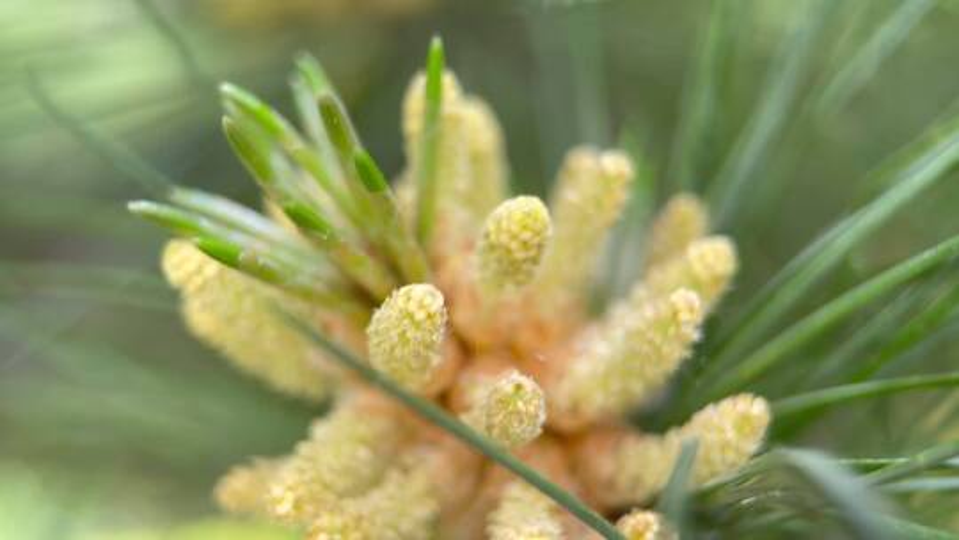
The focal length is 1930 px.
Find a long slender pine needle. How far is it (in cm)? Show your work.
Position in the image: (430, 146)
Endpoints: (423, 246), (437, 38)
Apparent size = sqrt((437 - 423)^2 + (246 - 38)^2) = 208 px
Physical size: about 1.8 cm
Distance = focal length * physical size / apparent size = 1930 * 1.8 / 208 = 16.7 cm
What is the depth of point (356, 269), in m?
0.161
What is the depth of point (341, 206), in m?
0.163
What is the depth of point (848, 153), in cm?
21.9
